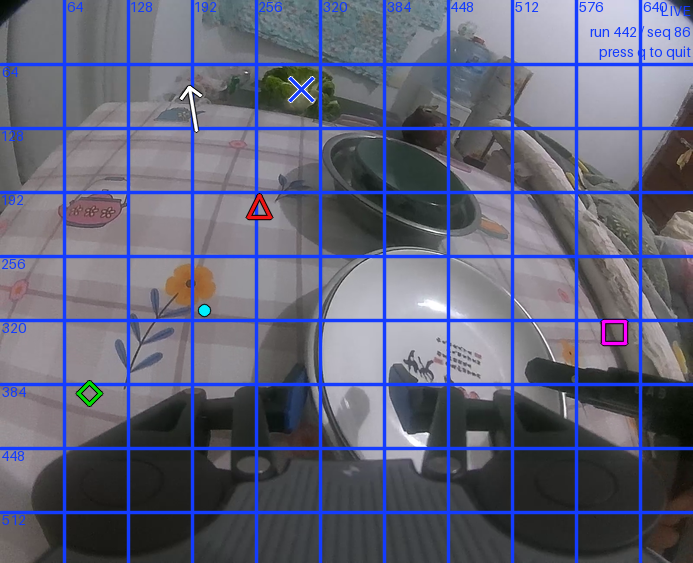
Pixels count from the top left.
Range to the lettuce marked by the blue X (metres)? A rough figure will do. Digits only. 0.53
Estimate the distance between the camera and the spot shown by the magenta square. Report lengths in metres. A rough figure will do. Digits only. 0.38
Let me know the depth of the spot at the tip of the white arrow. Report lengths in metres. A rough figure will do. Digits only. 1.34
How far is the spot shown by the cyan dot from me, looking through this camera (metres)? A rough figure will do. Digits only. 0.20
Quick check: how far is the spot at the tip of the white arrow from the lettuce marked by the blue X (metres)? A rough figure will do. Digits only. 1.34
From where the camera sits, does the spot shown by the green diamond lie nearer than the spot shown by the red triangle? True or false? True.
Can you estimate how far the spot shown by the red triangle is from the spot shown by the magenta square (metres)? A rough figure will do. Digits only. 0.52
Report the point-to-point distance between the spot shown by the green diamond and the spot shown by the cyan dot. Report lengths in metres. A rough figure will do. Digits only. 0.10
